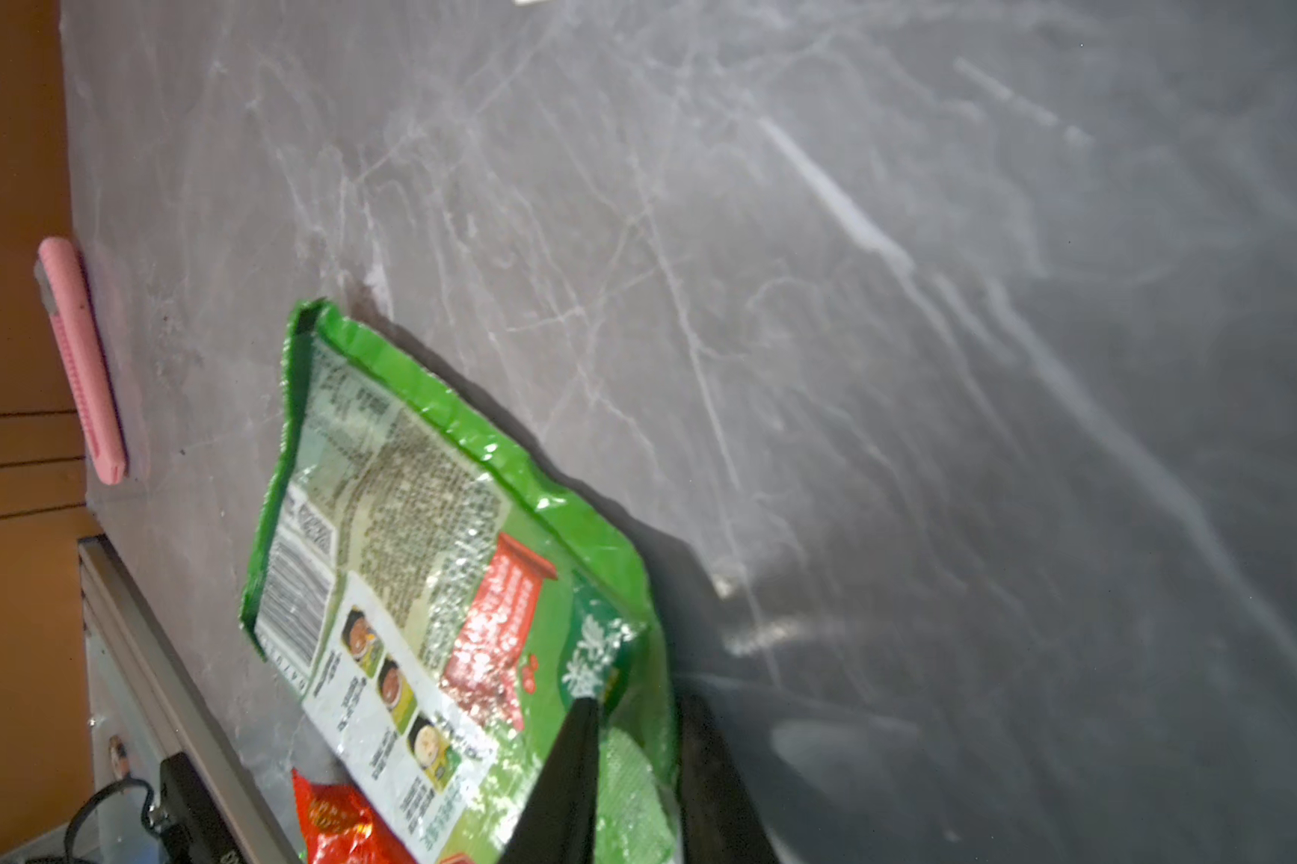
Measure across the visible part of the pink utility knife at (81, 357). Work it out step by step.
Physical size ~ 14.5 cm
Opposite edges: (49, 238), (116, 483)
Size in the image = sqrt((116 - 49)**2 + (483 - 238)**2) = 254 px
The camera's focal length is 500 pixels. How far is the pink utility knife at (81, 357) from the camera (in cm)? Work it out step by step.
Distance from the camera = focal length * physical size / size in the image = 500 * 14.5 / 254 = 28.5 cm
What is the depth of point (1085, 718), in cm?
6.5
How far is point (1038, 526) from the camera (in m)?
0.065
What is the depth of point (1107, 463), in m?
0.061
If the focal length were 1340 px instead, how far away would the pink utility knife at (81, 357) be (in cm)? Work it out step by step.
Distance from the camera = focal length * physical size / size in the image = 1340 * 14.5 / 254 = 76.5 cm
